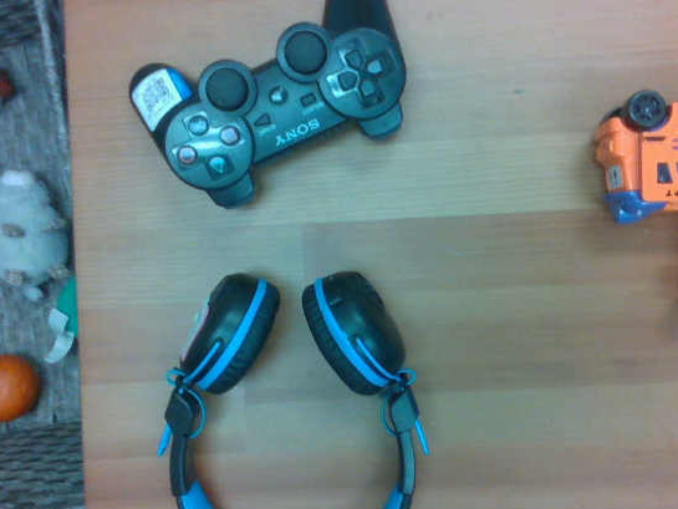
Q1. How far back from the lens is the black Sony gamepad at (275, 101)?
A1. 386 millimeters

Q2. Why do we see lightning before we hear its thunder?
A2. Light travels through air much faster than sound does, so the flash reaches us first.

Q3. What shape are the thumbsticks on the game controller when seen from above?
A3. The thumbsticks look round from above.

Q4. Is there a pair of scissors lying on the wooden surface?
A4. No, there aren't any scissors.

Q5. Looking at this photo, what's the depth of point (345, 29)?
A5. 392 millimeters

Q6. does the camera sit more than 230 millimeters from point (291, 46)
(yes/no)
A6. yes

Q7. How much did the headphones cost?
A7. I can't tell what the headphones cost from a photo.

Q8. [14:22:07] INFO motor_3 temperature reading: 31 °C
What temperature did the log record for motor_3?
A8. The log recorded 31 °C for motor_3.

